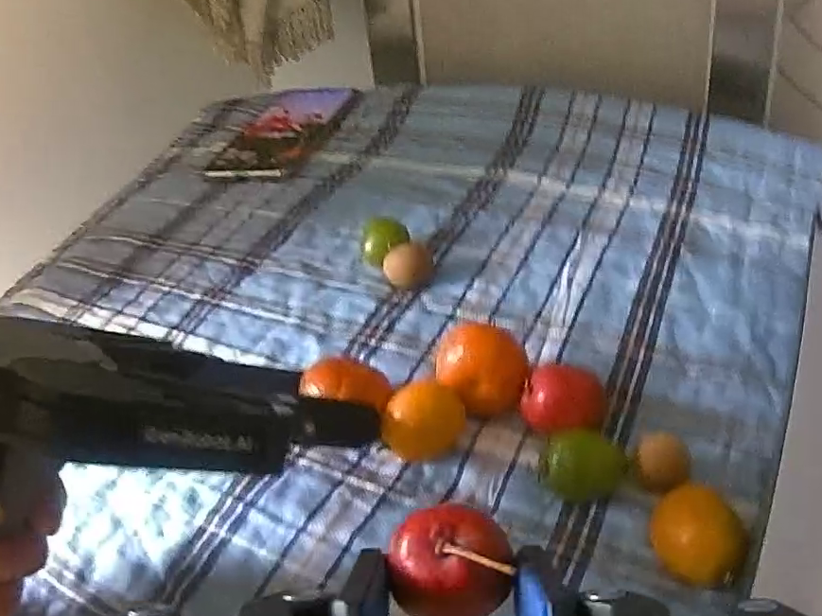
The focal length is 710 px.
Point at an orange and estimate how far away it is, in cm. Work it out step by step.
Location: (480, 360)
Edges: (448, 330), (519, 403)
Apparent size = √((519 − 448)² + (403 − 330)²) = 102 px
True size ≈ 4.3 cm
Depth = focal length × true size ÷ apparent size = 710 × 4.3 ÷ 102 = 29.9 cm
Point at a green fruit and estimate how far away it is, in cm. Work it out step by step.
Location: (585, 466)
Edges: (548, 440), (613, 489)
Apparent size = √((613 − 548)² + (489 − 440)²) = 81 px
True size ≈ 3.1 cm
Depth = focal length × true size ÷ apparent size = 710 × 3.1 ÷ 81 = 27.2 cm
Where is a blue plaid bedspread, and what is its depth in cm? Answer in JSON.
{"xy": [637, 240], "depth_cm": 39.2}
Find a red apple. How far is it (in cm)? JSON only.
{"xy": [443, 590], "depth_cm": 12.1}
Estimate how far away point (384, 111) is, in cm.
54.0
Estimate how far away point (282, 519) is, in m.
0.262
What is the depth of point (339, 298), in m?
0.371
